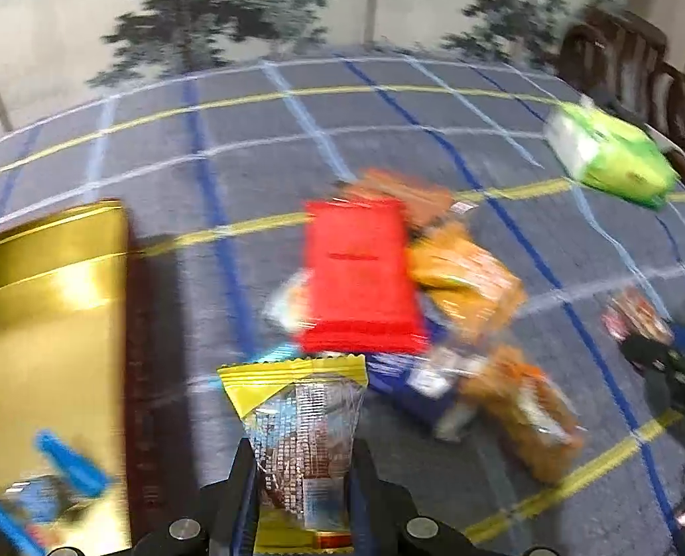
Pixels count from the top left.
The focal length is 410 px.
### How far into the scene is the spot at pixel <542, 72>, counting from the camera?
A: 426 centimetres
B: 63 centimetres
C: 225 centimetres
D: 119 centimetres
B

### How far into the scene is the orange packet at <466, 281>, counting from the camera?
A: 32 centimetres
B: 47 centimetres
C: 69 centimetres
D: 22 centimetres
D

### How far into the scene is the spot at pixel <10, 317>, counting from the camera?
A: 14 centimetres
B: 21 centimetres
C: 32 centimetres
B

